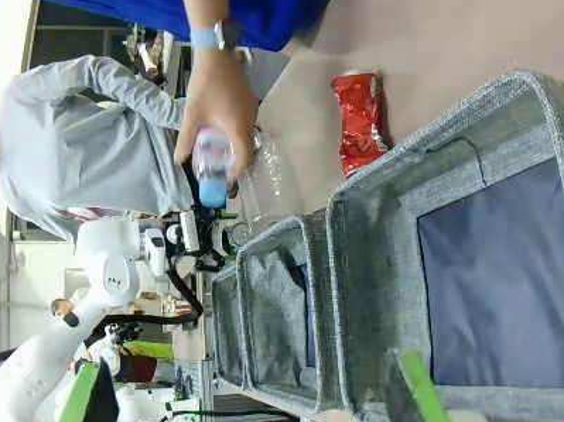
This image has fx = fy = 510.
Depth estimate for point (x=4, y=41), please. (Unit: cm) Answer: 509.2
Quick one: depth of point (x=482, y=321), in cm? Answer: 39.4
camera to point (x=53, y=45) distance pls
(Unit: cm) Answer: 522.2
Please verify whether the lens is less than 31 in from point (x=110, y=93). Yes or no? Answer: no
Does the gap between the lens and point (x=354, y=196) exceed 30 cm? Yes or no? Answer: yes
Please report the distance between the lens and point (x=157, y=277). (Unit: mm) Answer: 985
